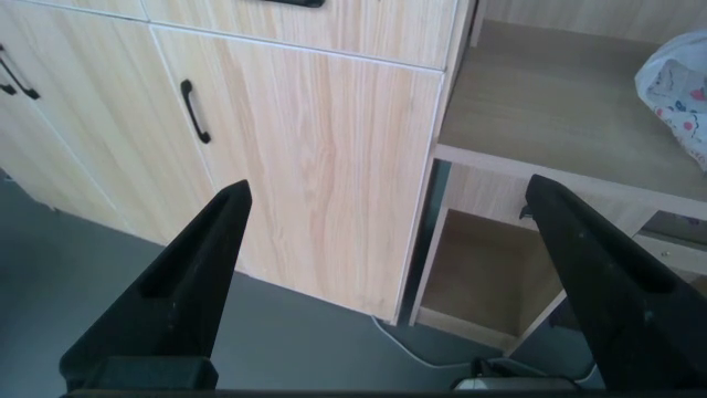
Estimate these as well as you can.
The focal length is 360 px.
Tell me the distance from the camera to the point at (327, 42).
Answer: The range from the camera to the point at (327, 42) is 48.2 centimetres.
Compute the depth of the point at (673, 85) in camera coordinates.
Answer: From the viewpoint of this photo, the point at (673, 85) is 60.5 centimetres away.
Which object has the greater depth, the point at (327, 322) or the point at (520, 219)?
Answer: Given the point at (327, 322) and the point at (520, 219), the farther one from the lens is the point at (327, 322).
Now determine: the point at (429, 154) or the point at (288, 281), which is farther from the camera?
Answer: Comparing how far the point at (429, 154) and the point at (288, 281) are from the camera, the farther is the point at (288, 281).
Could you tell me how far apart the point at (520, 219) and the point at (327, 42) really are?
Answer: A straight line from the point at (520, 219) to the point at (327, 42) would be 39.8 centimetres long.
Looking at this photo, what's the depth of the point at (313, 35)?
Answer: The point at (313, 35) appears at a camera distance of 48.2 centimetres.
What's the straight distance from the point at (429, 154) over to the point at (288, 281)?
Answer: The direct distance between the point at (429, 154) and the point at (288, 281) works out to 65.4 centimetres.
